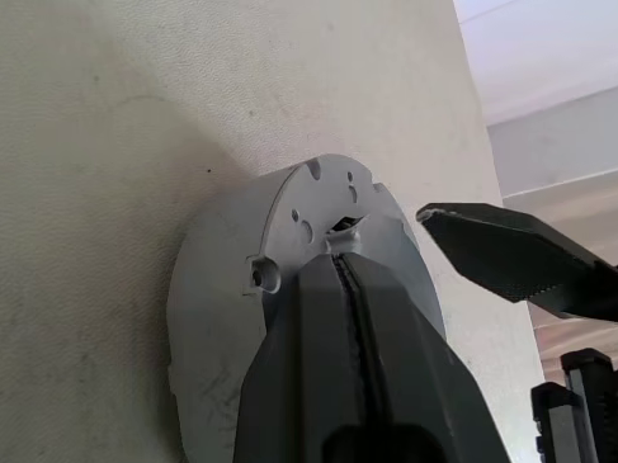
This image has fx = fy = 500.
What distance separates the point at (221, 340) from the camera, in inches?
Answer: 3.7 inches.
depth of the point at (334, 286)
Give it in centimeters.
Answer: 8.3 centimeters.
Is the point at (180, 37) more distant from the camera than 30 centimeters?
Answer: Nope.
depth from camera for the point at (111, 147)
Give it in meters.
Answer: 0.105 meters.
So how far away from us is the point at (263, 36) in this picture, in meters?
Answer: 0.173 meters.
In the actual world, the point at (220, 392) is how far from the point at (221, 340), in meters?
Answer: 0.010 meters.
